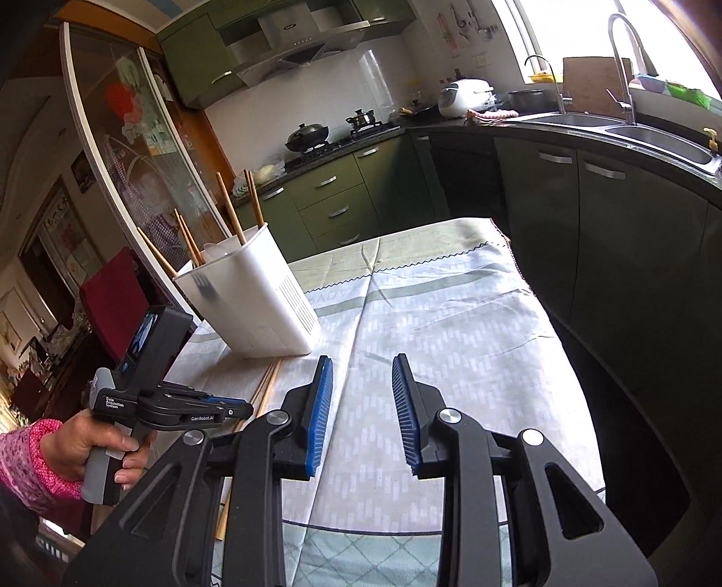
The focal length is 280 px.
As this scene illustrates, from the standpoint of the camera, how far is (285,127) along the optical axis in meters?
1.831

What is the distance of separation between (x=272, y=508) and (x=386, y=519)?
6.54 inches

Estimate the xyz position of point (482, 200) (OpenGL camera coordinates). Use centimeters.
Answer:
(56.7, 44.7, -113.6)

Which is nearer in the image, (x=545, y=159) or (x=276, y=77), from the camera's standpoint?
(x=545, y=159)

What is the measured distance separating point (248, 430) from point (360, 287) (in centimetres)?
34.5

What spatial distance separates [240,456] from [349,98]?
2367 millimetres

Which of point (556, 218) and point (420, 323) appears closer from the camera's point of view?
point (420, 323)

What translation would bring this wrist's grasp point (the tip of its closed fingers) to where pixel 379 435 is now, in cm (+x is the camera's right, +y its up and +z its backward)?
(1.7, -8.2, -8.9)

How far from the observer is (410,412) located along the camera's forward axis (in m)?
0.084

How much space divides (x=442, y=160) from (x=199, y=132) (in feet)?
5.523

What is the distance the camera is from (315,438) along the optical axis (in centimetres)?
7.4

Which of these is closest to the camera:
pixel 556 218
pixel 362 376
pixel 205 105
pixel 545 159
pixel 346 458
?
pixel 346 458

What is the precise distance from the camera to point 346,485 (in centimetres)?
19.1

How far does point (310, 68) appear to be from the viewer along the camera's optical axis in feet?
5.238

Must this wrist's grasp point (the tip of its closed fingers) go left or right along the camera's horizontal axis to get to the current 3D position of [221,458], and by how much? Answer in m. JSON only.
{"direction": "left", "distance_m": 0.039}

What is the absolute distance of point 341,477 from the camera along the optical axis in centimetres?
19.8

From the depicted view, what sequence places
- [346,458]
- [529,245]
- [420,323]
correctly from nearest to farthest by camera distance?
[346,458] → [420,323] → [529,245]

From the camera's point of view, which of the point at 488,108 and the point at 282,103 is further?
the point at 282,103

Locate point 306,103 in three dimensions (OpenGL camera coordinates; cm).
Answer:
(-40.9, 151.7, -175.5)

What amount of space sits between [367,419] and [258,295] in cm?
16.5

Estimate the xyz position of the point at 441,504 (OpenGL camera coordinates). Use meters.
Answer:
(0.060, -0.148, -0.153)

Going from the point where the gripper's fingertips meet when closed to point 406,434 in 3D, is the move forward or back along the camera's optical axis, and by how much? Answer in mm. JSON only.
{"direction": "back", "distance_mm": 49}

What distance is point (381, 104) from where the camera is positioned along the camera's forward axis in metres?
1.846

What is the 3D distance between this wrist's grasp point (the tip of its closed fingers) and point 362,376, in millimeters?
155

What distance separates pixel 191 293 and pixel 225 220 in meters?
1.490

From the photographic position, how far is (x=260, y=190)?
1.586m

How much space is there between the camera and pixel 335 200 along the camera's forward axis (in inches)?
67.84
